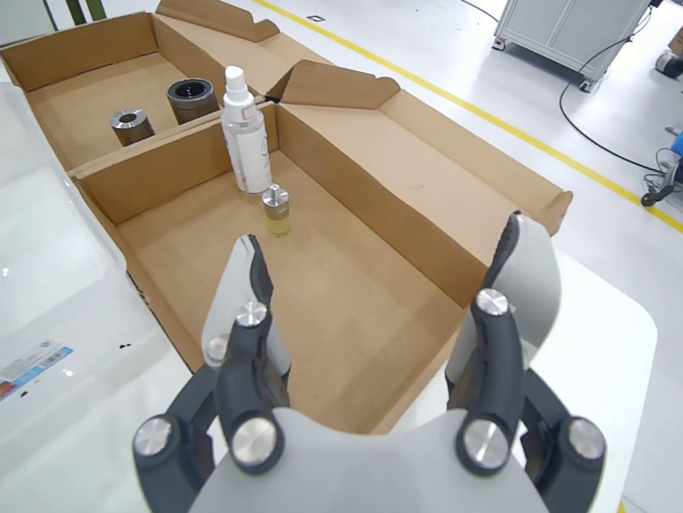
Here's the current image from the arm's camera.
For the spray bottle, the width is 0.040 m.
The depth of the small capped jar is 0.310 m.
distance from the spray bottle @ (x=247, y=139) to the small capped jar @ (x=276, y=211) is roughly 0.076 m
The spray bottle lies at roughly 0.304 m from the camera.
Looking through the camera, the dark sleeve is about 0.342 m away.
